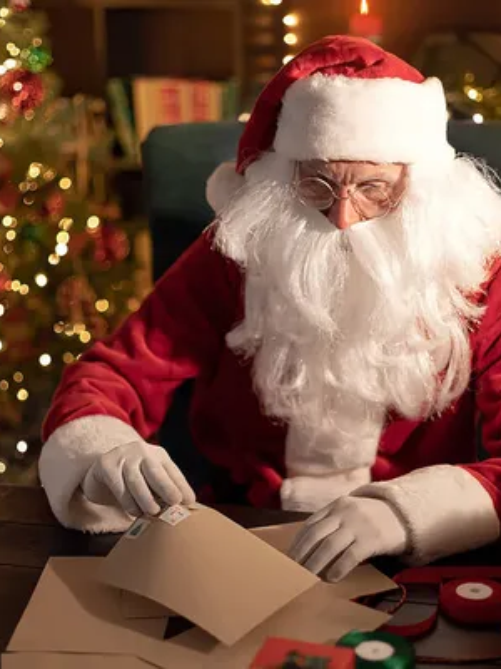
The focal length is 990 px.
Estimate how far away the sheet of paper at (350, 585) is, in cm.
114.5
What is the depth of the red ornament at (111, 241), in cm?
307.6
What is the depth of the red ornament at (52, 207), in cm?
294.3
